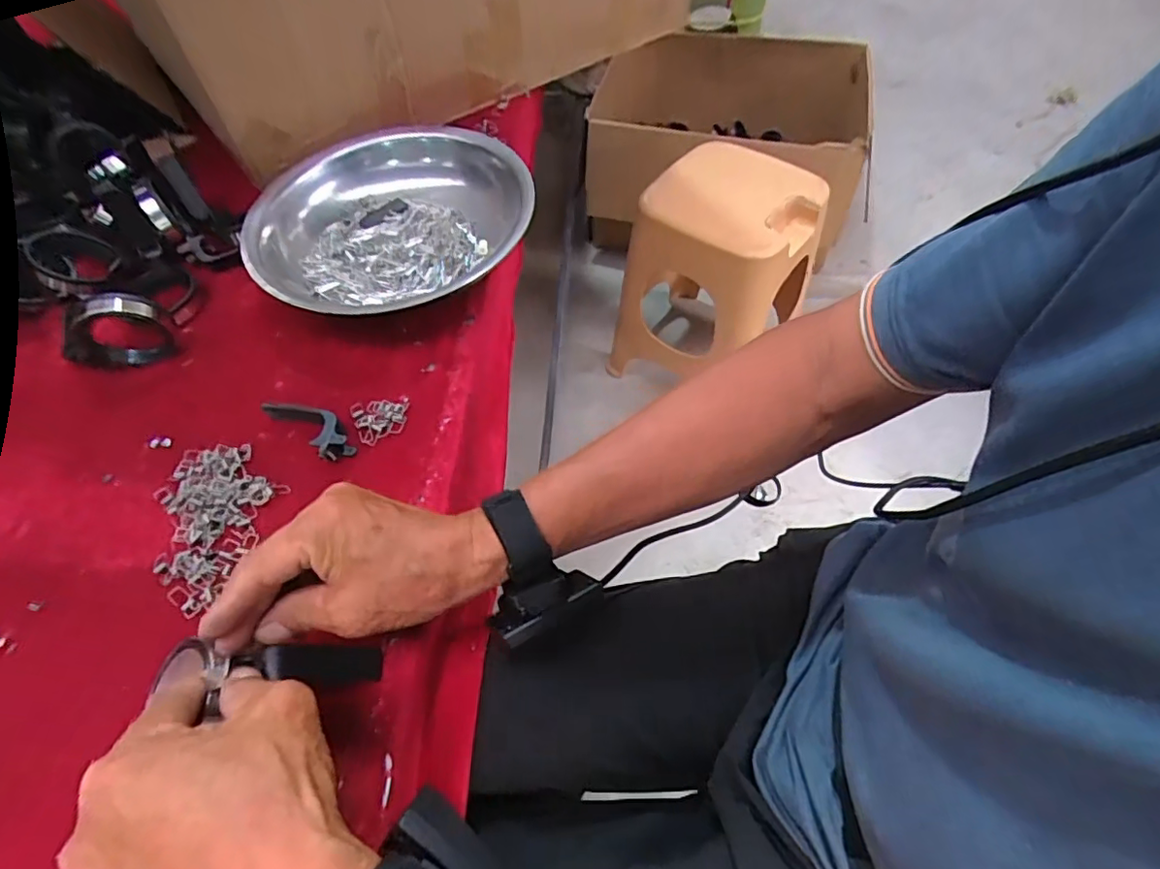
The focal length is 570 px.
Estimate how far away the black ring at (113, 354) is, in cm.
48.1
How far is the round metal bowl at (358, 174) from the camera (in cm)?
53.6
